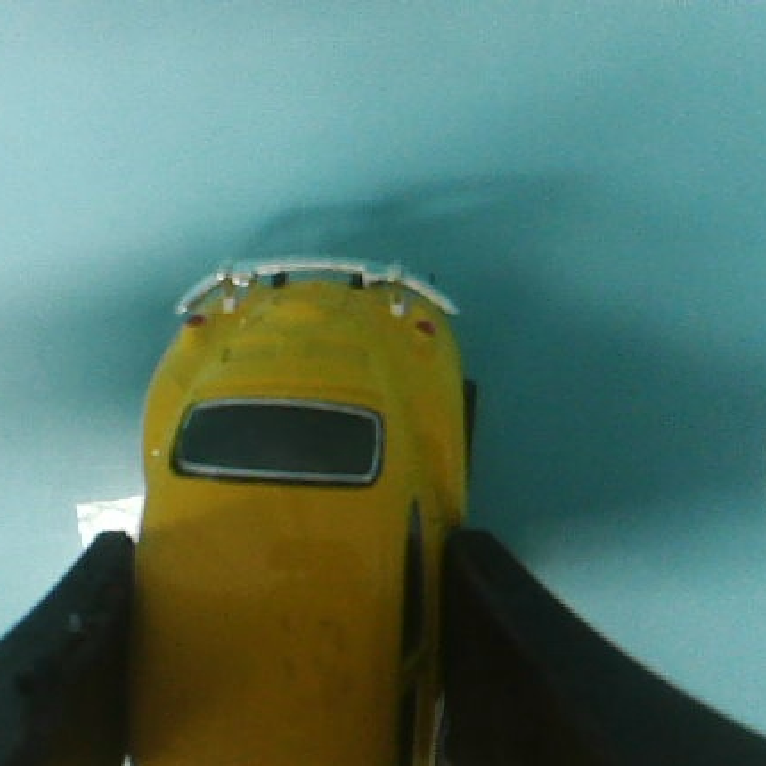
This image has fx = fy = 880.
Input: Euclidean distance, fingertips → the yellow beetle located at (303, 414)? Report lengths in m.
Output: About 0.032 m straight-line.
